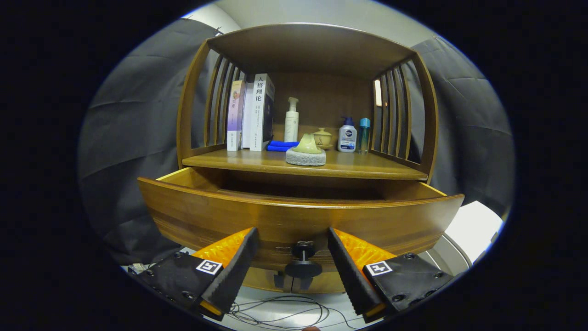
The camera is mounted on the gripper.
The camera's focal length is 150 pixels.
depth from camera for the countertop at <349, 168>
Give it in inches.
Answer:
10.1 inches.
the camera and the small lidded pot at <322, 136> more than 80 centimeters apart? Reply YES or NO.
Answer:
NO.
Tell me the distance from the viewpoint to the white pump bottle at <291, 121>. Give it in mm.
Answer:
450 millimeters.
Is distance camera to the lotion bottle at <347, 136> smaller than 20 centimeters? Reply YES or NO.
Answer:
NO.
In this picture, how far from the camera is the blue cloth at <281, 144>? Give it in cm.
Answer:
41.1 centimeters.
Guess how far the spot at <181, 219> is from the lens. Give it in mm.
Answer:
140 millimeters.
